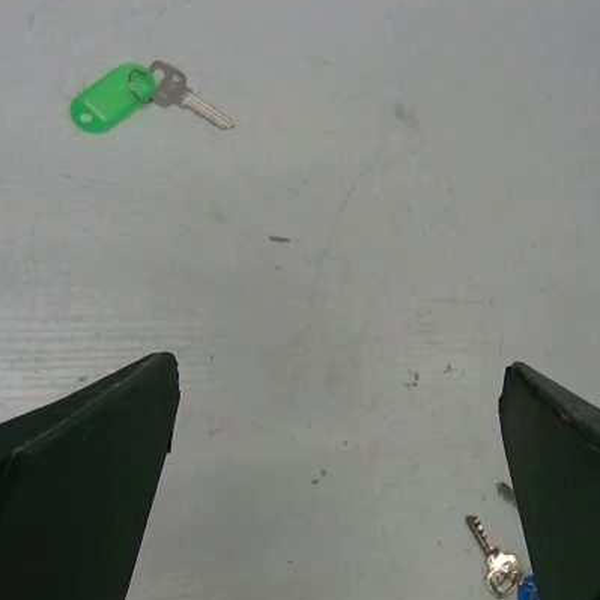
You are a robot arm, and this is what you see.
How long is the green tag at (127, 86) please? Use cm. 5.0 centimetres
